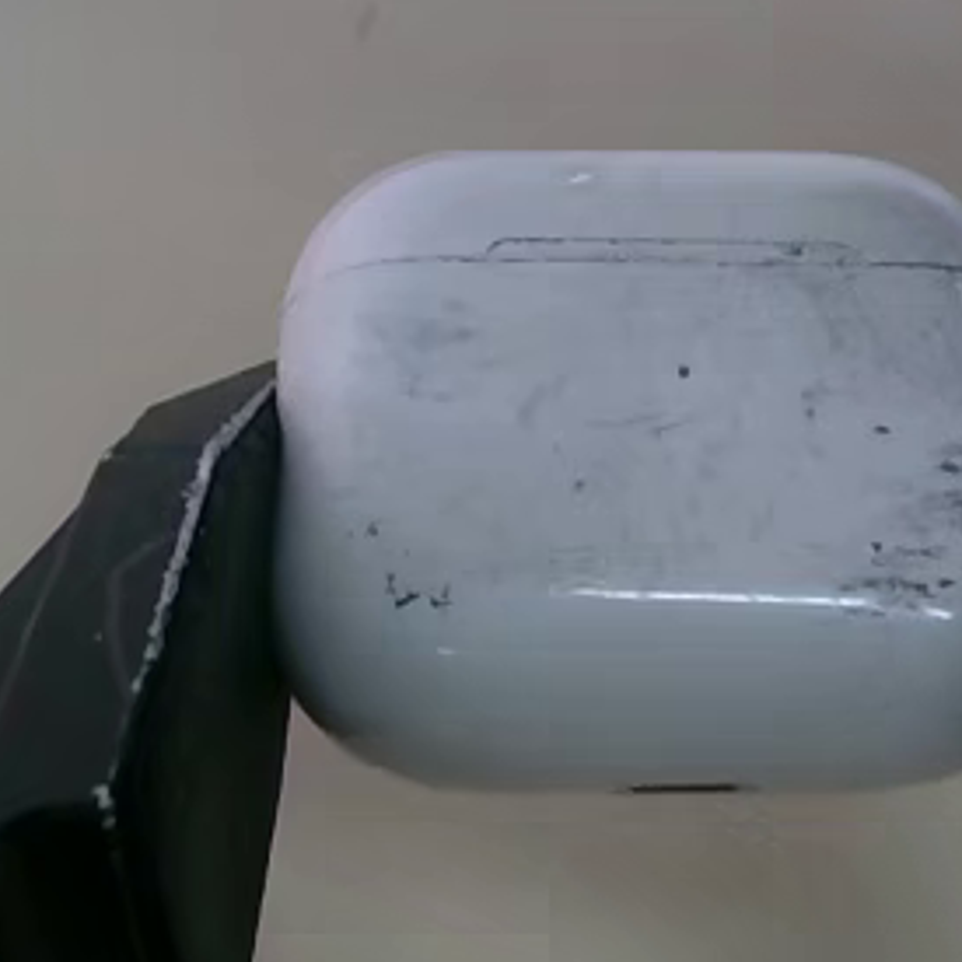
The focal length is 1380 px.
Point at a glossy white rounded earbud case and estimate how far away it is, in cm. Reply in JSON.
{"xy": [669, 501], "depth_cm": 8.1}
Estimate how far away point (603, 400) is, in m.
0.085
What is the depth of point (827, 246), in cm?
9.2
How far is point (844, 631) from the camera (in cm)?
7.7
